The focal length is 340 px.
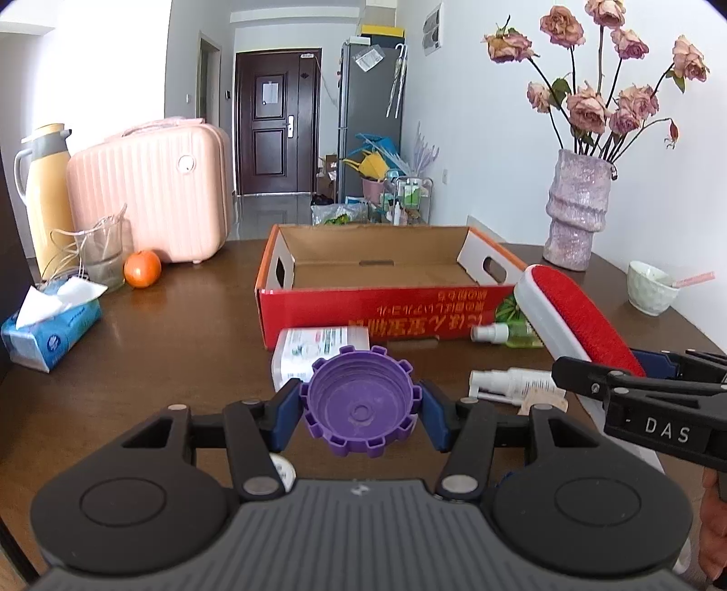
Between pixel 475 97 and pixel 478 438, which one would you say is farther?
pixel 475 97

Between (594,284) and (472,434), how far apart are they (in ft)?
2.098

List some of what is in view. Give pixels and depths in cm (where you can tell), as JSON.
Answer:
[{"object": "white spray bottle", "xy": [514, 382], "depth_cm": 28.3}, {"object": "glass jar", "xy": [105, 250]}, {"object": "green spray bottle", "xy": [509, 334], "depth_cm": 35.7}, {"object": "pink case", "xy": [150, 191], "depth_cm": 44.9}, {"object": "open red cardboard box", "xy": [386, 314], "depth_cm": 34.4}, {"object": "white bowl", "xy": [650, 287], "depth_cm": 43.0}]

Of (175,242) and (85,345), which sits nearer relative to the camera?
(85,345)

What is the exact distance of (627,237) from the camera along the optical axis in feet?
2.062

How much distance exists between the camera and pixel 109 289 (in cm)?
43.9

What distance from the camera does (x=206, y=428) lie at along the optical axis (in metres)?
0.091

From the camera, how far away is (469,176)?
1563 millimetres

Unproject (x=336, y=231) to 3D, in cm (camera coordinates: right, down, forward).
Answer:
(-3.9, -11.2, 52.3)

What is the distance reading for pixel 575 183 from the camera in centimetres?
52.7

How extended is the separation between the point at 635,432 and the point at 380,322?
0.269 meters

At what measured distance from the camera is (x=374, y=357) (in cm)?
15.2

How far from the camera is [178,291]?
45.3cm

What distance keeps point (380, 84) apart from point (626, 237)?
2657 mm

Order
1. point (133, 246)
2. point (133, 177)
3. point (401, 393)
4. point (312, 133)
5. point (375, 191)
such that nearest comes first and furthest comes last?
1. point (401, 393)
2. point (133, 177)
3. point (133, 246)
4. point (375, 191)
5. point (312, 133)

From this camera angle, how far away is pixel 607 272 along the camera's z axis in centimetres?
62.2

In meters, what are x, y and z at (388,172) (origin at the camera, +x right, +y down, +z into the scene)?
(0.190, -0.931, 2.285)

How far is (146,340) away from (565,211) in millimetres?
727
